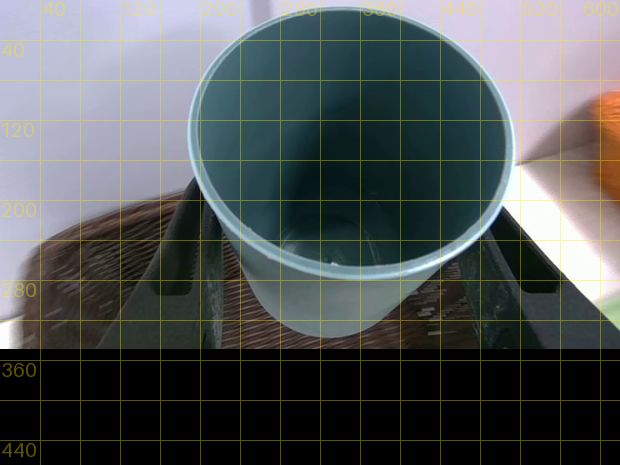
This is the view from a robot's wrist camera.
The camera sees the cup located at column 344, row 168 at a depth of 15.7 centimeters.
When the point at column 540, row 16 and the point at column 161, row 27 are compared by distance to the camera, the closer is the point at column 161, row 27.
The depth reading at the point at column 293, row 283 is 7.8 centimeters.
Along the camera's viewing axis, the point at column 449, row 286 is 29.9 centimeters out.
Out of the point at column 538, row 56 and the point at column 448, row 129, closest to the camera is the point at column 448, row 129.
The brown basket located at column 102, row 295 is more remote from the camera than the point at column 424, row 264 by 22.4 centimeters.
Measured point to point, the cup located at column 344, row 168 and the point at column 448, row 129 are 5.5 centimeters apart.
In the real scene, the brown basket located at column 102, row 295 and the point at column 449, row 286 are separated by 26.9 centimeters, point to point.
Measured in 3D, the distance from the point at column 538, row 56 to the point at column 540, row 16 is 4.2 centimeters.
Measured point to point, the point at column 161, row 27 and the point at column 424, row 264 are 20.2 centimeters apart.
